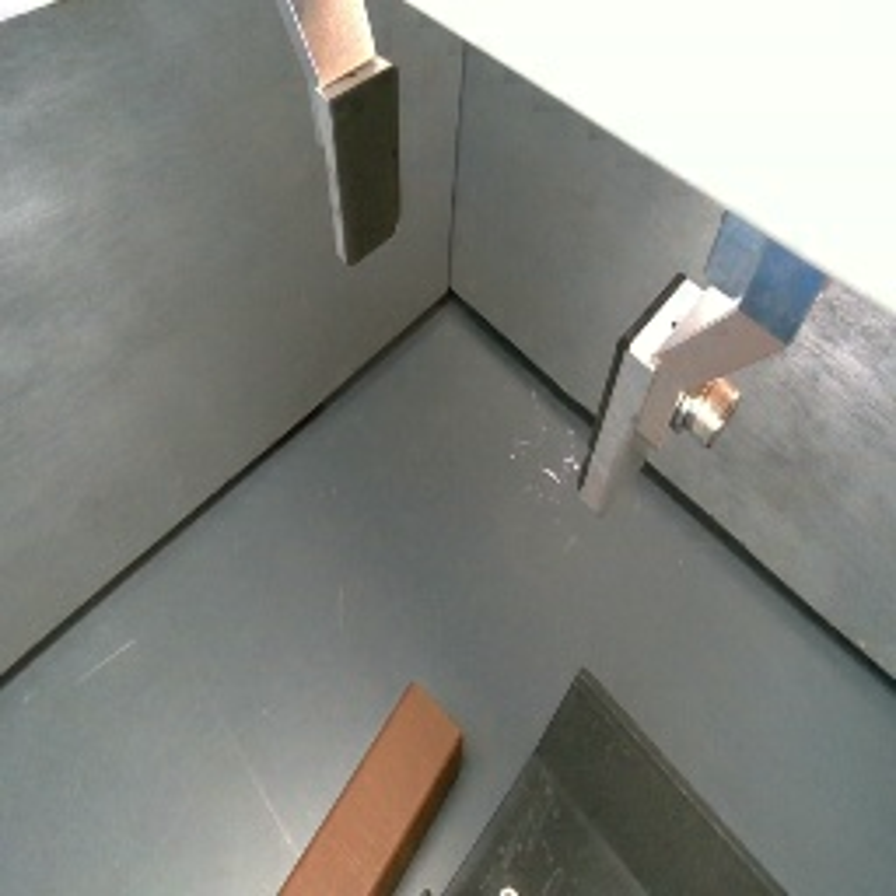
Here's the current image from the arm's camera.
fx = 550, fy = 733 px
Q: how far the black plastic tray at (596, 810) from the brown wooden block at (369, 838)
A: Approximately 4.1 inches.
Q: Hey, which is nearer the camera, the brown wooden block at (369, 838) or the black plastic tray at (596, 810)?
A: It's the brown wooden block.
